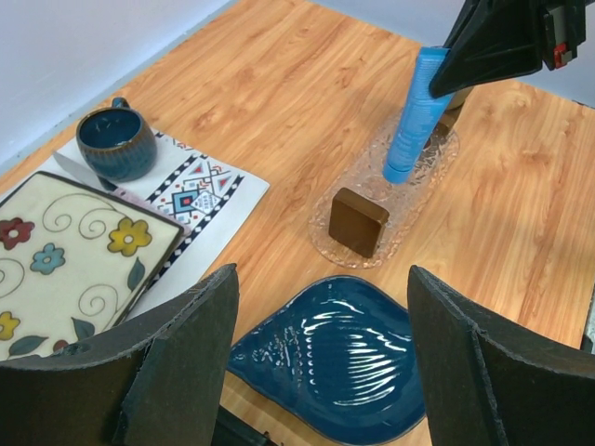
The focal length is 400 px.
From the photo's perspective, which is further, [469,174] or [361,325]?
[469,174]

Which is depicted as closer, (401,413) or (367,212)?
(401,413)

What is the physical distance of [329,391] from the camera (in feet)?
1.210

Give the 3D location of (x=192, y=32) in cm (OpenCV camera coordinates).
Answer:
(-18.3, -33.7, 72.3)

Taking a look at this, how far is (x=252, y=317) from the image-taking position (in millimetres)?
434

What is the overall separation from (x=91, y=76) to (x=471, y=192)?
57.9 centimetres

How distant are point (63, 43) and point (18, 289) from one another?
13.34 inches

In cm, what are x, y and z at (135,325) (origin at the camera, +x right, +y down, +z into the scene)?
(-3.6, 2.3, 9.2)

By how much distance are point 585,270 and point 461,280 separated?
15.6cm

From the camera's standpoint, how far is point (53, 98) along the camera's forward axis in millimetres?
589

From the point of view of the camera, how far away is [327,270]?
46.2 cm

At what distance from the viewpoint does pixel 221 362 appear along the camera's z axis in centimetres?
12.4

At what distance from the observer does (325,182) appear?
531mm

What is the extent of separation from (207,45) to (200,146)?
9.04 inches

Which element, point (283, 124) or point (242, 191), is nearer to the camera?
point (242, 191)

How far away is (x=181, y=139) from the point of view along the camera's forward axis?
573 millimetres

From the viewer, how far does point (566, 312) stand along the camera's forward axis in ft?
1.410

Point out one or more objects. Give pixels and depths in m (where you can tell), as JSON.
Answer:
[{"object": "tray", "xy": [386, 186]}, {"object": "dark blue leaf-shaped dish", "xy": [343, 358], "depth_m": 0.386}, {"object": "light blue toothpaste", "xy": [416, 116], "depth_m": 0.337}]
